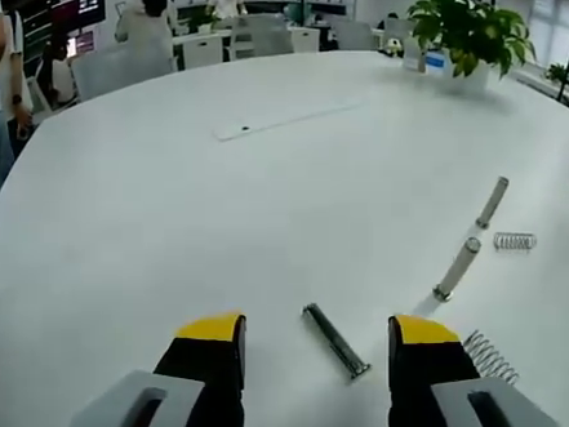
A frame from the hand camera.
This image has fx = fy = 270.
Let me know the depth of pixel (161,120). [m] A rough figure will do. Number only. 0.46
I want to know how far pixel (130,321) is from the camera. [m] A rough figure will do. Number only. 0.17
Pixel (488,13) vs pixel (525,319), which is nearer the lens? pixel (525,319)
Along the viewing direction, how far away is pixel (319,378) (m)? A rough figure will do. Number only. 0.14
